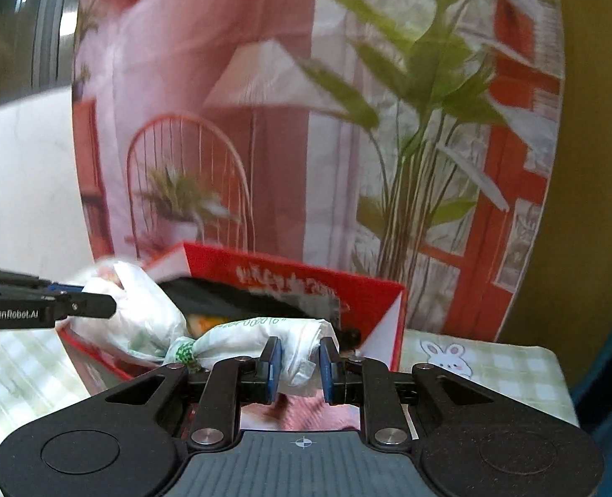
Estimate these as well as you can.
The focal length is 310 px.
**Does the red box located at (x=369, y=302) or the point at (x=245, y=84) sit farther from the camera?**
The point at (x=245, y=84) lies farther out.

**farther from camera: the point at (x=72, y=94) than the point at (x=232, y=91)?**
yes

**Now determine: the point at (x=357, y=213) or the point at (x=48, y=271), which is farther from the camera?**
I'd go with the point at (x=48, y=271).

**I want the one farther from the camera, the point at (x=351, y=200) or the point at (x=97, y=458).**
It's the point at (x=351, y=200).

